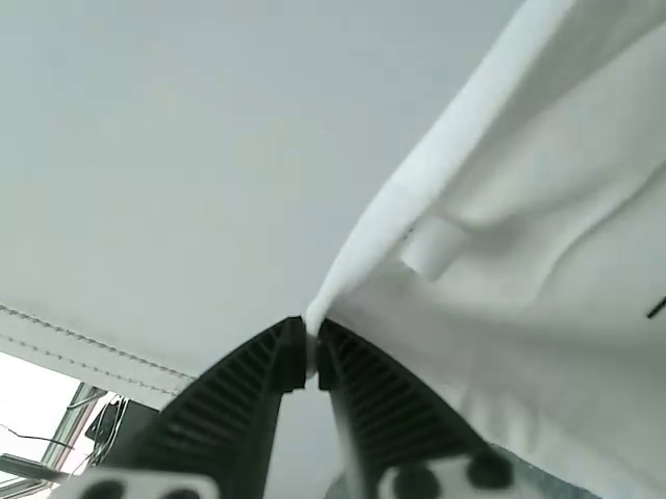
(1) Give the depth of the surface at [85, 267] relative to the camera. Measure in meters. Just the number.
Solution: 0.450
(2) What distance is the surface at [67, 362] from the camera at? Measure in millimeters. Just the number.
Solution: 484
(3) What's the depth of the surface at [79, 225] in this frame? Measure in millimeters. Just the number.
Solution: 415
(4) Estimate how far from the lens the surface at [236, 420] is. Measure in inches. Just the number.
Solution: 3.7
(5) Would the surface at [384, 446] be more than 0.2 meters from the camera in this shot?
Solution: no
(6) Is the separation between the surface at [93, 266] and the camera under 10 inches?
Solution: no
